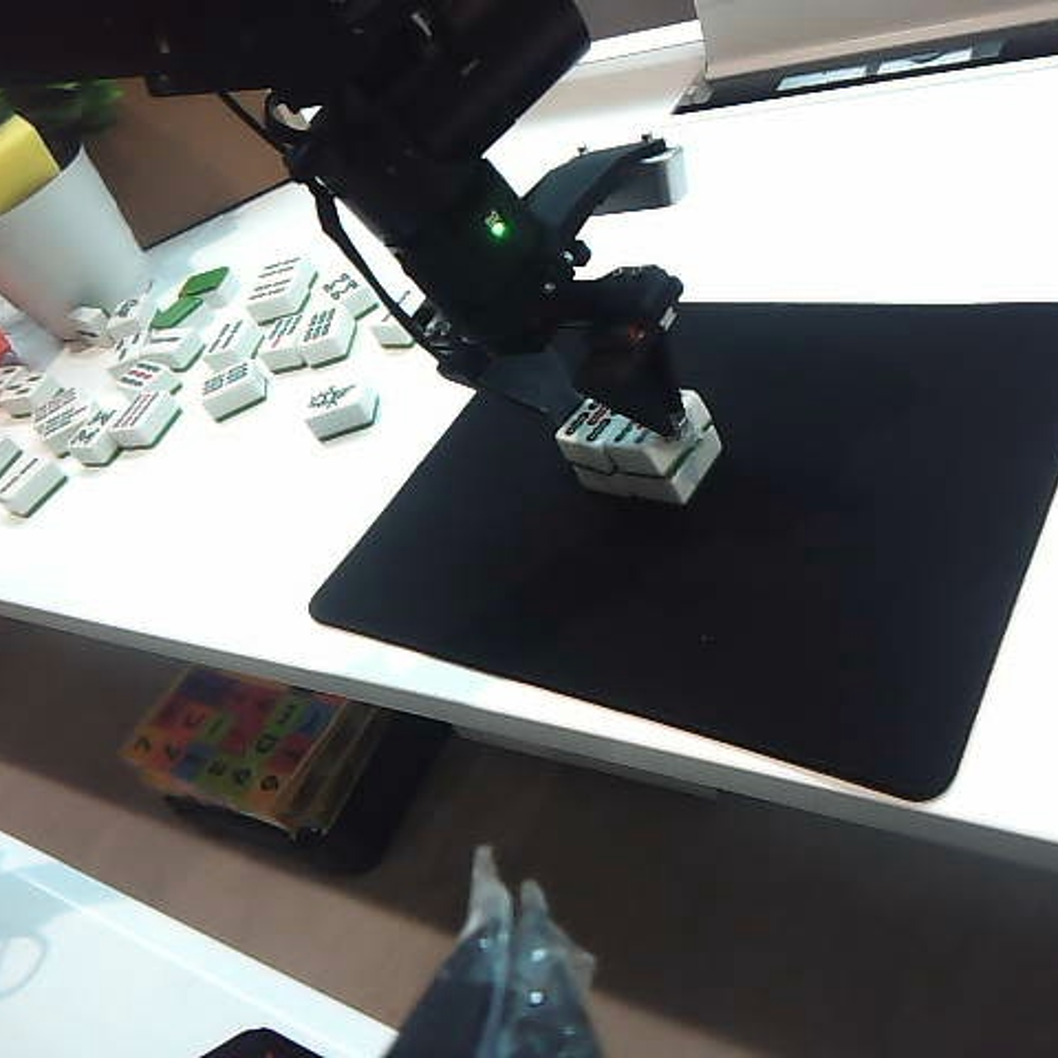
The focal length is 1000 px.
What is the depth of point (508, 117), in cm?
39.0
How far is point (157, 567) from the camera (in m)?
0.659
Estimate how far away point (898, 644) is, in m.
0.414
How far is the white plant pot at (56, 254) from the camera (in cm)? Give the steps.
Actual size ≈ 13.1 cm
Edge pixels: (0, 292), (120, 213)
Apparent size = √((120 − 0)² + (292 − 213)²) = 144 px
Distance = focal length × actual size / apparent size = 1000 × 13.1 / 144 = 91.0 cm
